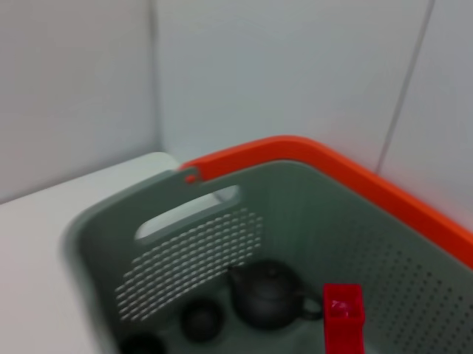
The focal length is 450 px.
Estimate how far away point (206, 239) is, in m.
0.464
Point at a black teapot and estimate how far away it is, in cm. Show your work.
Location: (270, 294)
Opposite edges: (233, 302), (304, 287)
Span in pixels = √((304 − 233)² + (302 − 287)²) = 73 px
Physical span ≈ 8.0 cm
Depth = focal length × physical span / span in pixels = 450 × 8.0 / 73 = 49.3 cm
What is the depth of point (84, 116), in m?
0.652
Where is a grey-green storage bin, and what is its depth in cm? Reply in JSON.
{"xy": [307, 209], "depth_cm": 47.4}
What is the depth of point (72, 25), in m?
0.577
